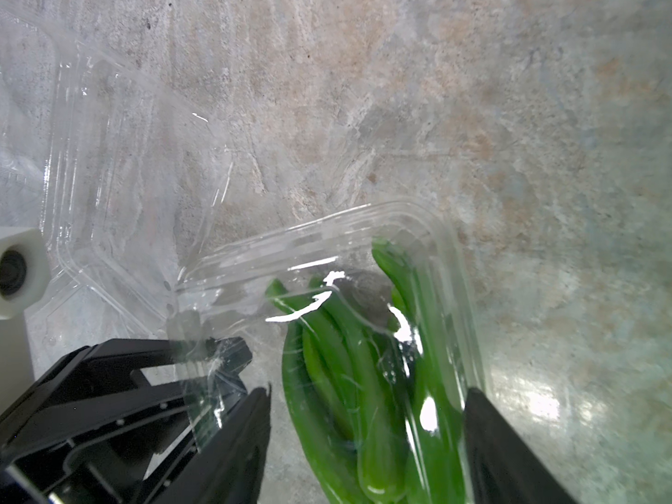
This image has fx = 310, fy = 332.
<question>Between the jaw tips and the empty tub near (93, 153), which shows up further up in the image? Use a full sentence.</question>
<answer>In the image, the empty tub near (93, 153) appears further up.</answer>
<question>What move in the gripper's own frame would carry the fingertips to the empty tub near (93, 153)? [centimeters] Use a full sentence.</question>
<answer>The TCP reaches the empty tub near (93, 153) after a tool-frame translation of 25.2 cm to the left, 2.1 cm up and 20.8 cm forward.</answer>
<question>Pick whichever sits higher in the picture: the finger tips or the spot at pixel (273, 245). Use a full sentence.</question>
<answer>The spot at pixel (273, 245) is higher in the picture.</answer>
